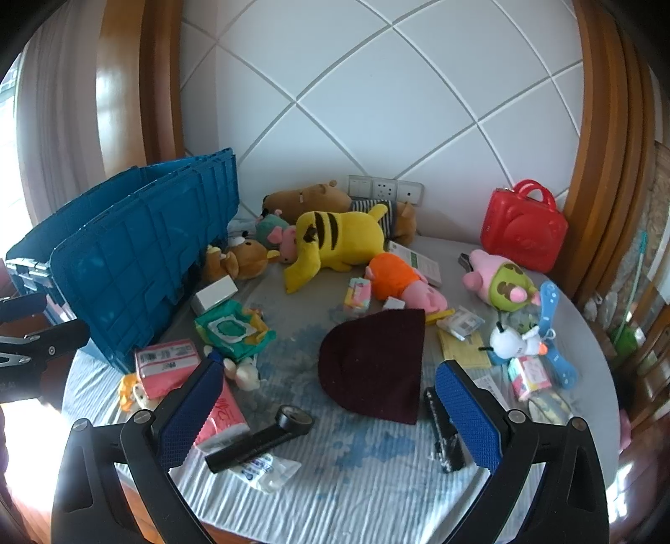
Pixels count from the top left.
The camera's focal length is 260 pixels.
**Question:** Work out how far the surface at (295, 344) is from the surface at (259, 128). Measure in millimetres.
**Answer:** 722 mm

**Question:** Tell which is farther away: the surface at (247, 352) or the surface at (396, 161).
**Answer:** The surface at (396, 161)

**Question:** Depth reading at the surface at (259, 128), in millimetres?
**Answer:** 742 mm

**Question:** From the camera's point of view, is the surface at (295, 344) more than 650 mm away?
**Answer:** No

**Question:** Less than 900 mm between the lens and the surface at (431, 387)?
**Answer:** Yes

**Question:** Give me the depth of the surface at (408, 332). Measure in millimetres.
**Answer:** 437 mm

**Question:** depth from camera for the surface at (181, 382)
Measure in millimetres.
**Answer:** 351 mm

